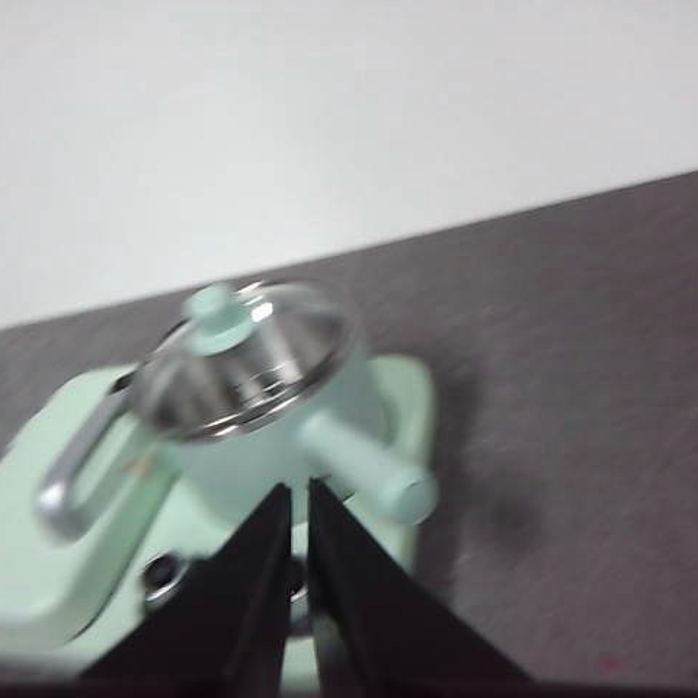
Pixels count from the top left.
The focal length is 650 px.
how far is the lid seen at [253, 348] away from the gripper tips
0.297 meters.
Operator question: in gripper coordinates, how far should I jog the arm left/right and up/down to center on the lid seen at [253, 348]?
Left: 0.028 meters, down: 0.080 meters.
